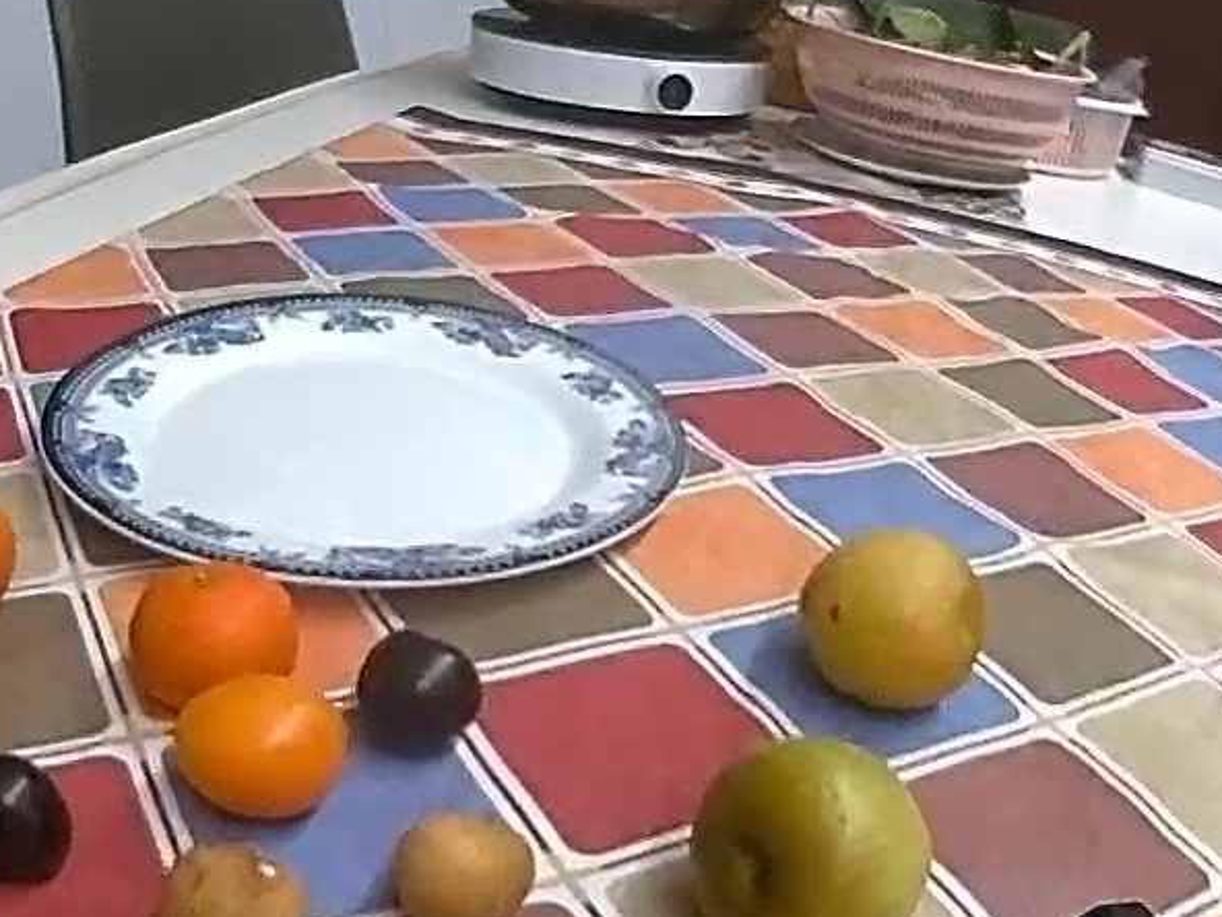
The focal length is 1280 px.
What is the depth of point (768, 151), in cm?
93.8
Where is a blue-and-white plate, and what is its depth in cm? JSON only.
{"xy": [318, 440], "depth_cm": 43.4}
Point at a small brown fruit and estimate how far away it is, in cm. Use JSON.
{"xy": [226, 897], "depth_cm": 22.6}
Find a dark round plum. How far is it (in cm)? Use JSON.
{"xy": [9, 823], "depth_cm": 24.3}
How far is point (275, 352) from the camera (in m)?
0.491
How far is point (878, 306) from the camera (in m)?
0.631
